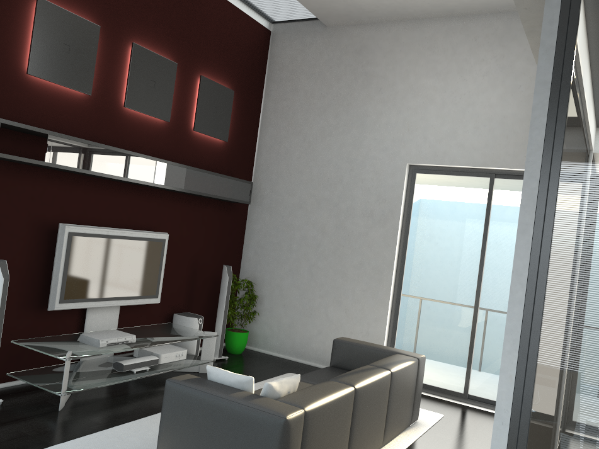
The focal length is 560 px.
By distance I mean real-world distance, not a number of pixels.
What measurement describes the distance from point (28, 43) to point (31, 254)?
186 centimetres

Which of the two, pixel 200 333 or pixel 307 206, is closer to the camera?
pixel 200 333

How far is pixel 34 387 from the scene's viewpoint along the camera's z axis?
197 inches

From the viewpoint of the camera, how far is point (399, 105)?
274 inches

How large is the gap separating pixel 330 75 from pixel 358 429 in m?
4.87

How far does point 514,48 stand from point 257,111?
3420 mm

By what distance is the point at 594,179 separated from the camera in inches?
71.1

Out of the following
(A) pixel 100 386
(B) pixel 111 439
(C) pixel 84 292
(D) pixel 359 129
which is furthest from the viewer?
(D) pixel 359 129

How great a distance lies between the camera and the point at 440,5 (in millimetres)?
6464

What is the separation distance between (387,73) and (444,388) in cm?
390

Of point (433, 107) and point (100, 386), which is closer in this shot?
point (100, 386)

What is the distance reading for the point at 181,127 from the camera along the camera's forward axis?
21.6 ft

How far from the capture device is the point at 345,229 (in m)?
7.19

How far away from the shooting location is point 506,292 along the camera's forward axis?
6318 millimetres

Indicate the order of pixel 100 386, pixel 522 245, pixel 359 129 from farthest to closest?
pixel 359 129, pixel 100 386, pixel 522 245

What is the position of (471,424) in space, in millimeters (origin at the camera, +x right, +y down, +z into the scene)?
(1730, 2010, 5651)

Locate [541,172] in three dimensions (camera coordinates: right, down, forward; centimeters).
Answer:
(81, -17, 188)

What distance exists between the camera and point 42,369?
510cm

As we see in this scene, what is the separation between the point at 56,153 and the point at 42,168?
0.34 m

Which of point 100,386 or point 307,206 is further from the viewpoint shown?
point 307,206

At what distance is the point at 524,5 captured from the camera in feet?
7.34

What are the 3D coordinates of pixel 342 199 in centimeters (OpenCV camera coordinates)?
(56, -33, 724)

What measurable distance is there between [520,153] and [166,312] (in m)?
4.48
